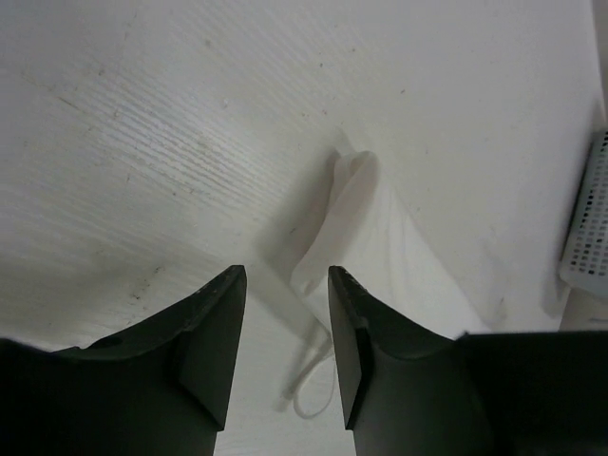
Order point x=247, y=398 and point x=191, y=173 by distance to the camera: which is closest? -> Point x=191, y=173
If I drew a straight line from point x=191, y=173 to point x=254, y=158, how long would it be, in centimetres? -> 3.4 cm
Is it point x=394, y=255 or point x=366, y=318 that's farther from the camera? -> Point x=394, y=255
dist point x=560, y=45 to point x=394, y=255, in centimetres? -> 39.1 cm
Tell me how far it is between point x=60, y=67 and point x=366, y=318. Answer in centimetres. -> 12.8 cm
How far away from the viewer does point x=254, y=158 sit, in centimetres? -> 18.2 cm
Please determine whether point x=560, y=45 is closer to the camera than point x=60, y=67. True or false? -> False
